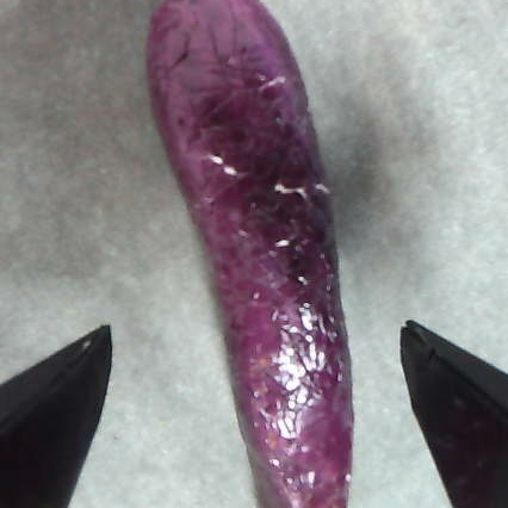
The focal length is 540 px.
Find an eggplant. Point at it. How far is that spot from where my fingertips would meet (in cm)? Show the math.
Where the fingertips would meet: pixel (256, 341), depth ~ 13.3 cm
Eggplant: pixel (267, 266), depth ~ 12.2 cm
Forward = object depth - fingertip depth = 12.2 - 13.3 = -1.1 cm
Right of the fingertips ~ 0.3 cm
Down from the fingertips ~ -1.9 cm
Total distance = sqrt(forward**2 + right**2 + down**2) = sqrt((-1.1)**2 + 0.3**2 + (-1.9)**2) = 2.2 cm
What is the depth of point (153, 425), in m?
0.160
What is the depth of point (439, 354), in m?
0.111
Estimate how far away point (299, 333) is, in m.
0.126
